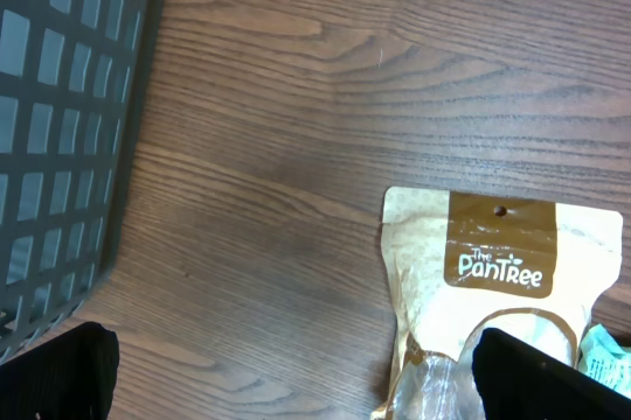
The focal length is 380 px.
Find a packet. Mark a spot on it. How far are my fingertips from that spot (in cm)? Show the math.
Where the fingertips would meet: at (288, 345), depth ≈ 9.5 cm
Packet: at (504, 263), depth ≈ 24.6 cm
Forward = object depth − fingertip depth = 24.6 − 9.5 = 15.1 cm
Right of the fingertips ≈ 13.9 cm
Down from the fingertips ≈ 0.0 cm
Distance = √(forward² + right² + down²) = √(15.1² + 13.9² + 0.0²) = 20.5 cm
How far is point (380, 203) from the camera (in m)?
0.282
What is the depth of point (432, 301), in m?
0.249
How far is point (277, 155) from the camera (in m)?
0.294
